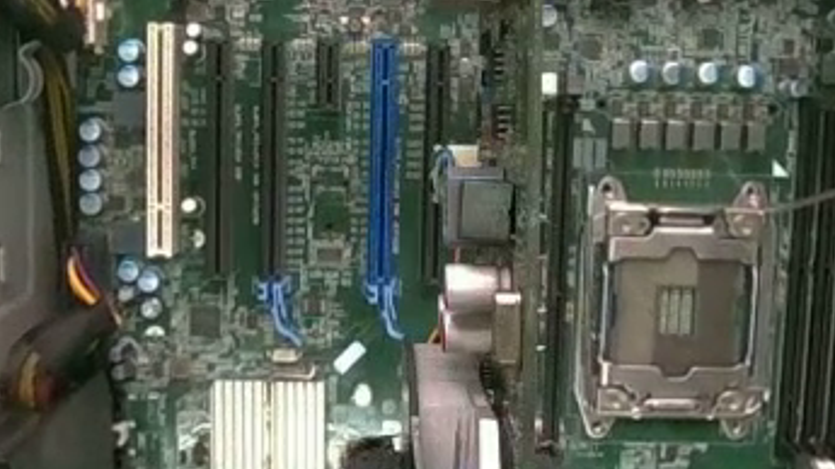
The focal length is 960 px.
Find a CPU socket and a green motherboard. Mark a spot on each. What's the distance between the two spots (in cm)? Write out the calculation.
CPU socket: pixel (676, 274), depth ~ 36.8 cm
Green motherboard: pixel (693, 54), depth ~ 36.3 cm
Offset in the image plane ~ 8.4 cm
Depth offset = 36.8 - 36.3 = 0.5 cm
Straight-line distance = sqrt(offset in the image plane**2 + depth offset**2) = sqrt(8.4**2 + 0.5**2) = 8.4 cm
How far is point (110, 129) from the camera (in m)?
0.356
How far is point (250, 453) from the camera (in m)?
0.367
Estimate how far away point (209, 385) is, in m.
0.368
